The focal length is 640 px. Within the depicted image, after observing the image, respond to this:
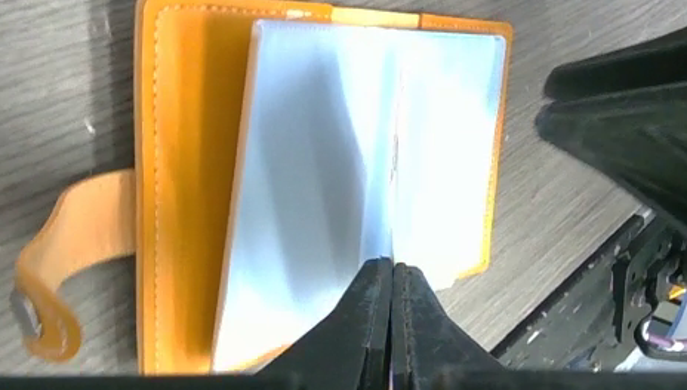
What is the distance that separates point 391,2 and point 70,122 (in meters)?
0.107

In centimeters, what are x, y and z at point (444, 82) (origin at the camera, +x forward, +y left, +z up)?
(21.9, -3.5, 3.9)

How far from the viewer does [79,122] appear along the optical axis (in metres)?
0.151

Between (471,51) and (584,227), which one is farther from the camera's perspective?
(584,227)

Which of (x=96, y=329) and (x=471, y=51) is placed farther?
(x=471, y=51)

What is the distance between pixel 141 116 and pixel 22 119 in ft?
0.079

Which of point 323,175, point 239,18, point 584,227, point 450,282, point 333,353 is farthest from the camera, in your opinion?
point 584,227

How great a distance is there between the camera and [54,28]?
5.61 inches

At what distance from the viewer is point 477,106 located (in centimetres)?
23.6

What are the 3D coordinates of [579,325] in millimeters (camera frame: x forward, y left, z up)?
(382, -145, -80)

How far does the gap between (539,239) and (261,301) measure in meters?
0.184

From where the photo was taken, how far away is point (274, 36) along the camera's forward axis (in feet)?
0.515

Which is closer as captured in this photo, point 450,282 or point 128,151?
point 128,151

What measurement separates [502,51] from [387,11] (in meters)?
0.060

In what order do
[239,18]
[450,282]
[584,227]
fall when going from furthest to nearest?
1. [584,227]
2. [450,282]
3. [239,18]

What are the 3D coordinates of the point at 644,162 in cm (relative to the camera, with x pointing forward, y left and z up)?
(21.6, -10.6, 1.2)

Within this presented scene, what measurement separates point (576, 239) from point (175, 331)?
0.249 meters

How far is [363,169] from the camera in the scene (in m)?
0.197

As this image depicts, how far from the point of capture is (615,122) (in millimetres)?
210

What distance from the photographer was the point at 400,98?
8.04 inches

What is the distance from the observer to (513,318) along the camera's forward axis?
321 mm

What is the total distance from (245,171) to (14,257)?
0.179ft

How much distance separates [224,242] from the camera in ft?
0.563
